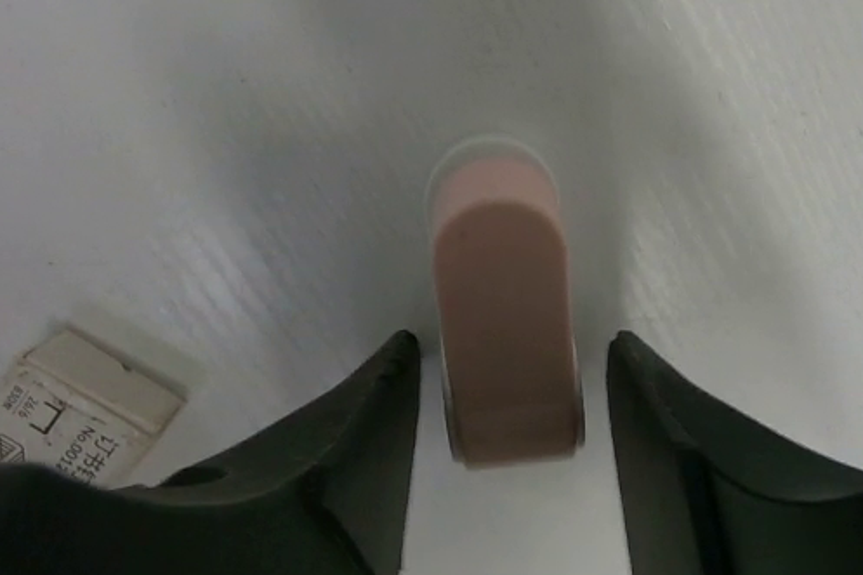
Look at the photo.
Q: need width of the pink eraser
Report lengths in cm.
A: Side to side, the width of the pink eraser is about 2.3 cm.
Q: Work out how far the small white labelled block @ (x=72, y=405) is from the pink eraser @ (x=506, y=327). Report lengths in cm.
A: The Euclidean distance from the small white labelled block to the pink eraser measures 8.9 cm.
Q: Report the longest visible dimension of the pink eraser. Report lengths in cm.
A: The maximum extent of the pink eraser is roughly 6.3 cm.
